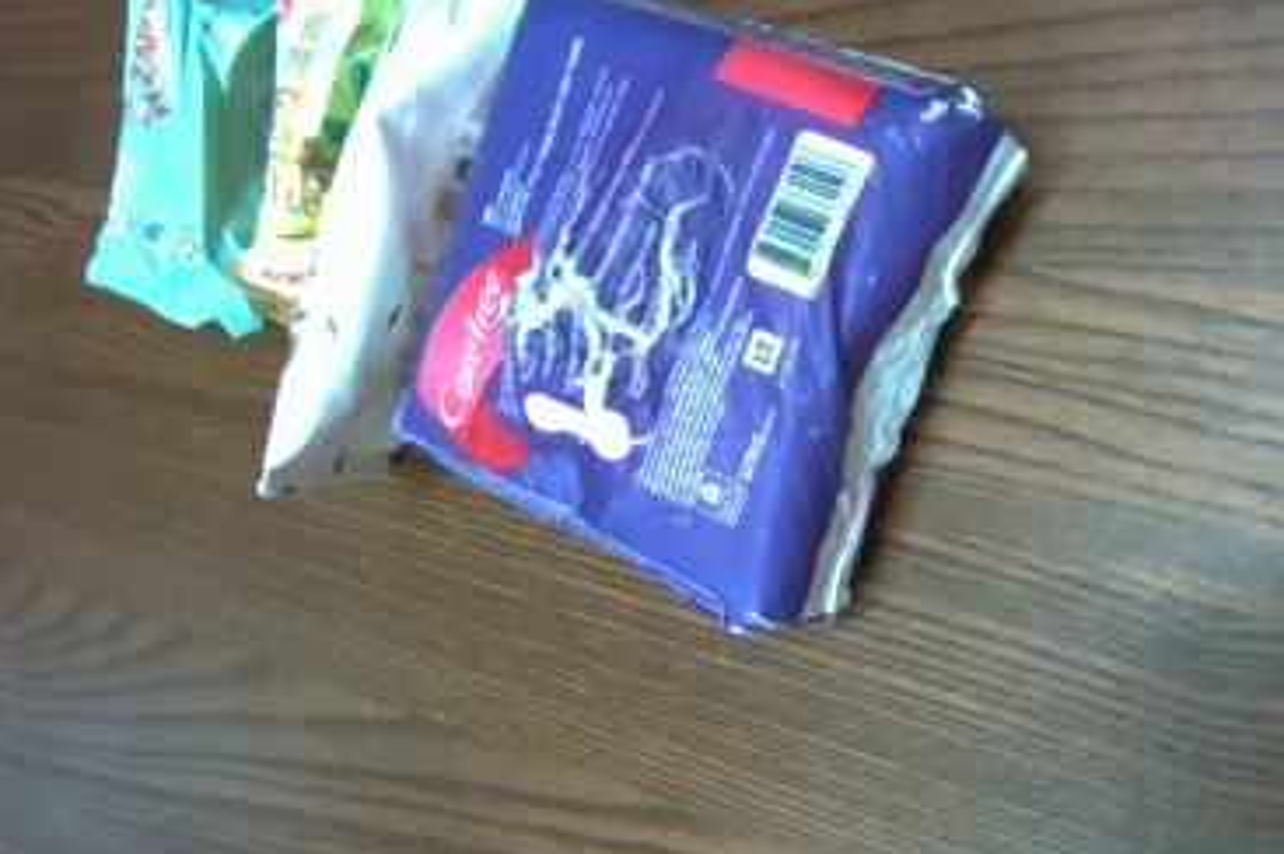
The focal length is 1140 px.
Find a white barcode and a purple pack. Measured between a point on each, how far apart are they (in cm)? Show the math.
White barcode: pixel (827, 169), depth ~ 24.1 cm
Purple pack: pixel (743, 183), depth ~ 24.9 cm
Gap across the image ~ 1.8 cm
Depth gap = 24.9 - 24.1 = 0.8 cm
Distance = sqrt(gap across the image**2 + depth gap**2) = sqrt(1.8**2 + 0.8**2) = 2.0 cm
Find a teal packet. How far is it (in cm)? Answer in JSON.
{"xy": [204, 5], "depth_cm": 35.7}
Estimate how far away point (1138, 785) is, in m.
0.273
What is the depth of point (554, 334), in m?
0.264
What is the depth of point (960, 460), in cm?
28.9
